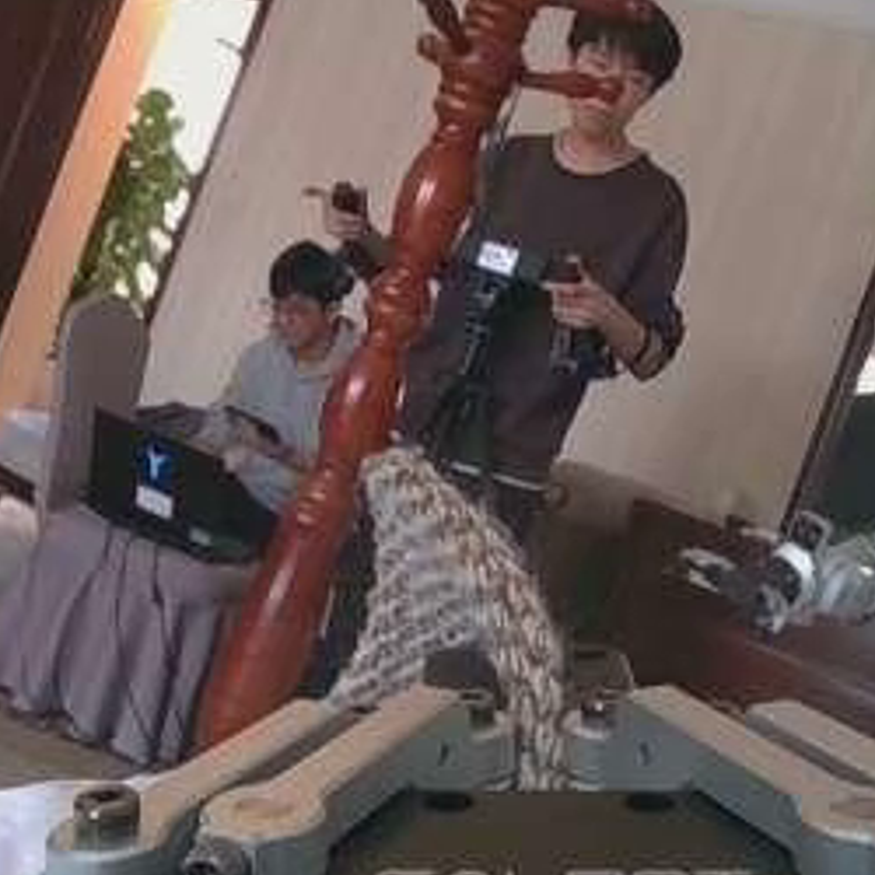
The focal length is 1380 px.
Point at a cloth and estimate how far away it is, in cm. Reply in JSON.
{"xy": [103, 635], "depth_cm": 293.3}
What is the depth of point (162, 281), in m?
4.896
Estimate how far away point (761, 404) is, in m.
3.731
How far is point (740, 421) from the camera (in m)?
3.750
